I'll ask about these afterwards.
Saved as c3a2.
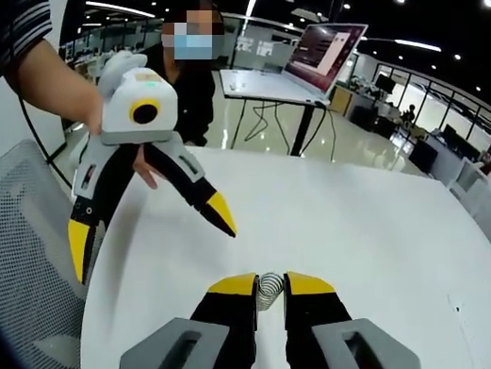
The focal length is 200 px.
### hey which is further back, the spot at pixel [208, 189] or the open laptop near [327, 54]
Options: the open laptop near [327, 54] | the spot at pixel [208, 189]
the open laptop near [327, 54]

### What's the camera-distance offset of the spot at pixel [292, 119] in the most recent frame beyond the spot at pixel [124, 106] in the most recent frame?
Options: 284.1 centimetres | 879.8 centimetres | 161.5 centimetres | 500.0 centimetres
284.1 centimetres

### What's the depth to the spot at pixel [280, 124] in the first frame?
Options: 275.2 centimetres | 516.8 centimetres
275.2 centimetres

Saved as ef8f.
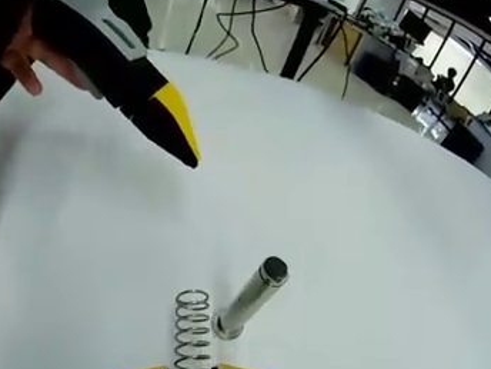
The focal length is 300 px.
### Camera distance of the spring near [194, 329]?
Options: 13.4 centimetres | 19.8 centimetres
13.4 centimetres

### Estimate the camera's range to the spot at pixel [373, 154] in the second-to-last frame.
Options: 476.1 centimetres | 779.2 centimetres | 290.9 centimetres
290.9 centimetres

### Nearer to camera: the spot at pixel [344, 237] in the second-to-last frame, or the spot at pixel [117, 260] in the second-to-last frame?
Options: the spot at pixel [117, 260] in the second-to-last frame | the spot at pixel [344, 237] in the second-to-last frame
the spot at pixel [117, 260] in the second-to-last frame

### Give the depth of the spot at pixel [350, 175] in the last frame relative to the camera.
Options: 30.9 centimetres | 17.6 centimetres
30.9 centimetres

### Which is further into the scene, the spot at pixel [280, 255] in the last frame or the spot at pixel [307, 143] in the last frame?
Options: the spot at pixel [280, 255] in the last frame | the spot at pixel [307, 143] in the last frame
the spot at pixel [307, 143] in the last frame

